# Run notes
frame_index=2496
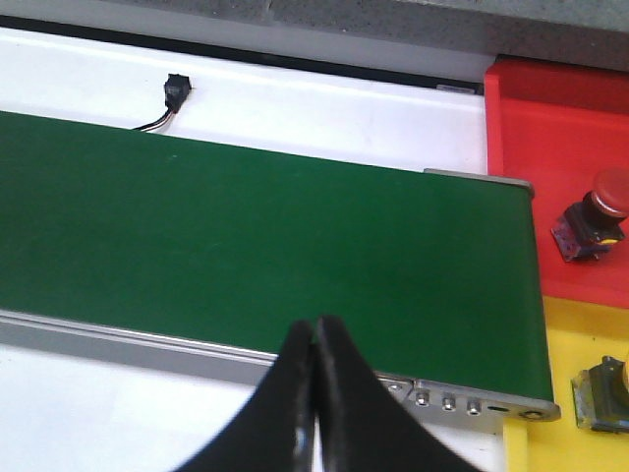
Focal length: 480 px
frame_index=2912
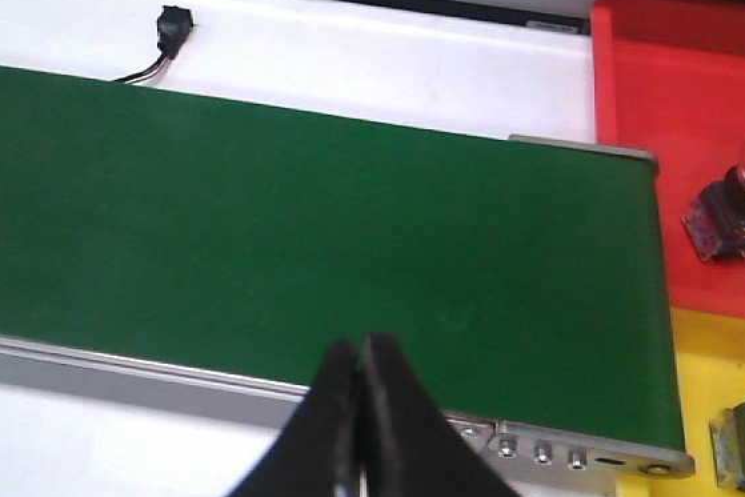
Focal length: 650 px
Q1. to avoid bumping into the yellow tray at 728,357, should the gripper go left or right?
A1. left

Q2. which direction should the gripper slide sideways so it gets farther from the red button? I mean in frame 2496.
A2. left

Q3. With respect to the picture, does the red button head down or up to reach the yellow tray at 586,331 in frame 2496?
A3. down

